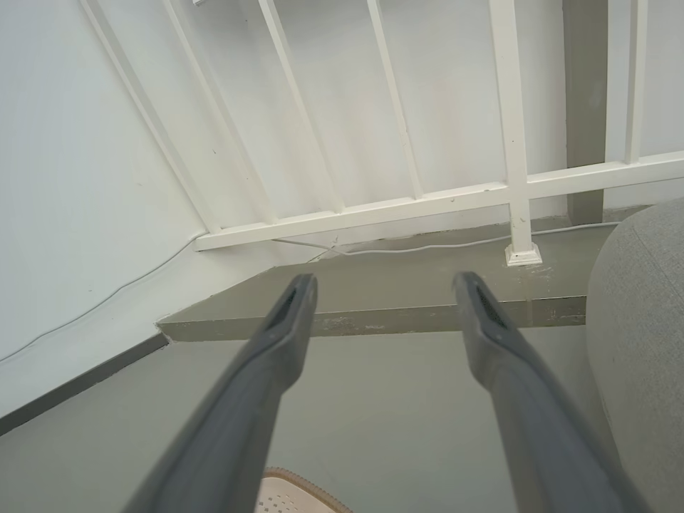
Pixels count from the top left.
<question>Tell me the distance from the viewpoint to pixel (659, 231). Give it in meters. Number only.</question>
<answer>0.315</answer>
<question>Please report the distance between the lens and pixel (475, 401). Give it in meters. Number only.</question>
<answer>0.573</answer>
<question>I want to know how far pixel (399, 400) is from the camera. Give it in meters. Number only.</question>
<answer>0.627</answer>
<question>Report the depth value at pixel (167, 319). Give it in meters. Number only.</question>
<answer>1.046</answer>
